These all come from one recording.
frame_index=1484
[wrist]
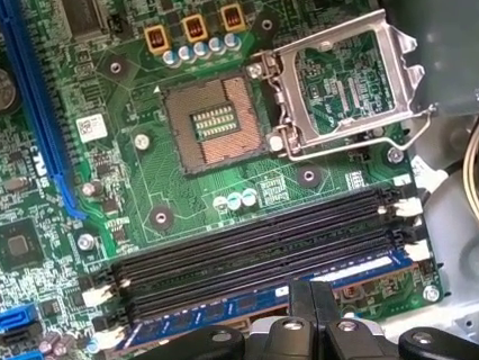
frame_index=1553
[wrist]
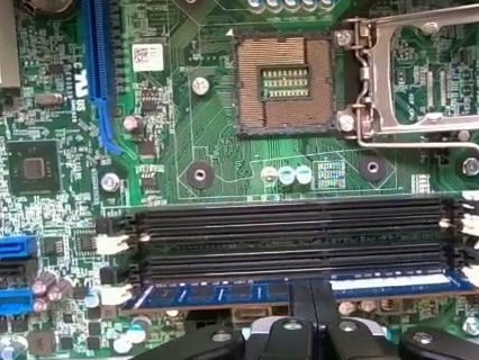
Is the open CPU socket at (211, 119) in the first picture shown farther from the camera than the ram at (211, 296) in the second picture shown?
Yes
